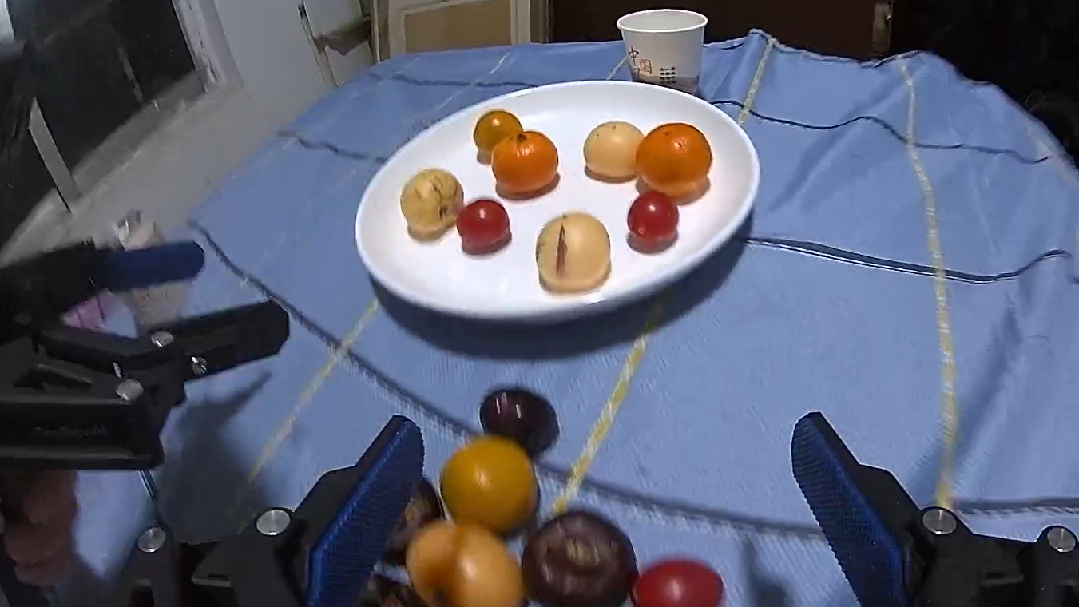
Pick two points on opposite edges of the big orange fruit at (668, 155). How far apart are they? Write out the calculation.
Real size ≈ 4.5 cm
Endpoints: (640, 143), (708, 172)
Size in the image = sqrt((708 - 640)^2 + (172 - 143)^2) = 74 px
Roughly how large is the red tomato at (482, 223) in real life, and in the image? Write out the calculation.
Real size ≈ 3.1 cm
Endpoints: (475, 200), (491, 251)
Size in the image = sqrt((491 - 475)^2 + (251 - 200)^2) = 53 px
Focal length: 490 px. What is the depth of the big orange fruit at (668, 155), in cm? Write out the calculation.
Distance = focal length * real size / size in the image = 490 * 4.5 / 74 = 29.8 cm
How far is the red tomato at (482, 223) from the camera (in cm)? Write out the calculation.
Distance = focal length * real size / size in the image = 490 * 3.1 / 53 = 28.7 cm
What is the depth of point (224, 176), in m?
1.06
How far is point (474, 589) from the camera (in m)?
0.14
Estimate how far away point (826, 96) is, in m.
0.41
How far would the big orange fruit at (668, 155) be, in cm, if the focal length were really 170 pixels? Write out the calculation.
Distance = focal length * real size / size in the image = 170 * 4.5 / 74 = 10.3 cm
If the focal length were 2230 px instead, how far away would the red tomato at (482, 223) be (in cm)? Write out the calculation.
Distance = focal length * real size / size in the image = 2230 * 3.1 / 53 = 130.4 cm
